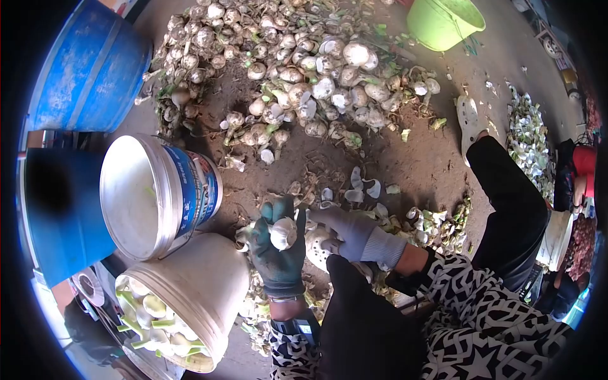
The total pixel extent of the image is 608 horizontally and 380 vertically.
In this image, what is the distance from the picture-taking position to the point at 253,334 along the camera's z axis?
60.1 cm

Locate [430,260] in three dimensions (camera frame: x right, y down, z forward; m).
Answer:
(0.195, 0.122, 0.266)

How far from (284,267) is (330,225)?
108 mm

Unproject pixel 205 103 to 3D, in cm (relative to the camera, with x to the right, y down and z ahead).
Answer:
(-37.1, -28.6, 55.3)

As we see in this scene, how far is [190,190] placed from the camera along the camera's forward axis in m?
0.387

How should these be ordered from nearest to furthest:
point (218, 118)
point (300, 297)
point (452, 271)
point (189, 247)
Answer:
point (452, 271) < point (300, 297) < point (189, 247) < point (218, 118)

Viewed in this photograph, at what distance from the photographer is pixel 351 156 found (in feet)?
1.834

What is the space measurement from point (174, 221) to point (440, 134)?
0.805 m

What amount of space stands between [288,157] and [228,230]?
305 mm

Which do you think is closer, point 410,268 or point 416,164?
point 410,268

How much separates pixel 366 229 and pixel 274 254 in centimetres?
16.0

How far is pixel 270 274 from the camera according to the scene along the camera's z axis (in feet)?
0.979

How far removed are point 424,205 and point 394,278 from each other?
14.76 inches

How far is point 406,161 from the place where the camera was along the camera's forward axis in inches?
22.55

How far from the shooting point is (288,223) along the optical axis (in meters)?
0.304

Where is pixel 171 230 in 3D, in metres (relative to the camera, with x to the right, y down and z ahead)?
(-0.279, 0.086, 0.303)

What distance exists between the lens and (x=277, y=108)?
46.6 centimetres

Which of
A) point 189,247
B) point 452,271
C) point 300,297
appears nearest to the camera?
point 452,271

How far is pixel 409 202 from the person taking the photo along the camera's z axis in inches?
22.84

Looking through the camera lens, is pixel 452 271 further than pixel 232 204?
No

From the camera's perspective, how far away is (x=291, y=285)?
306mm

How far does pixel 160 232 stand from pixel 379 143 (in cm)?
60.5
